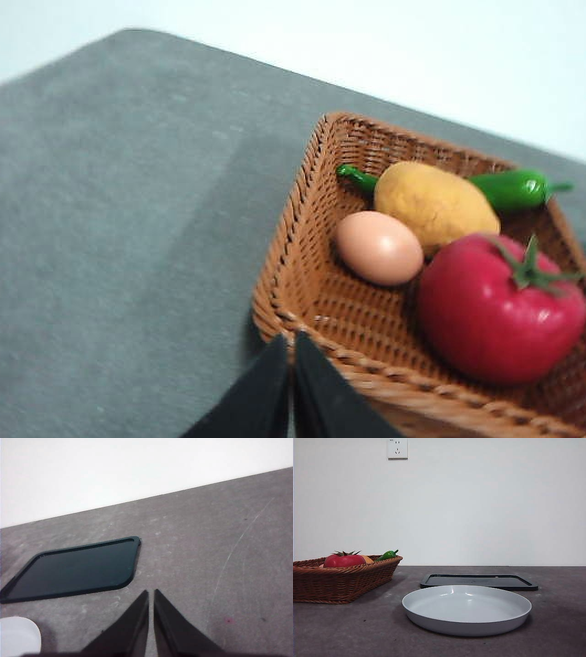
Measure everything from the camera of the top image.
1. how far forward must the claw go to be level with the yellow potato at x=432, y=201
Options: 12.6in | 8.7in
8.7in
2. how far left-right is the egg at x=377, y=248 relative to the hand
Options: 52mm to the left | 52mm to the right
52mm to the right
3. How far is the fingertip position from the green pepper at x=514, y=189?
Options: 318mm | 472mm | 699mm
318mm
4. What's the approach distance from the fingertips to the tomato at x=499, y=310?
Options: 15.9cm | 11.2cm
11.2cm
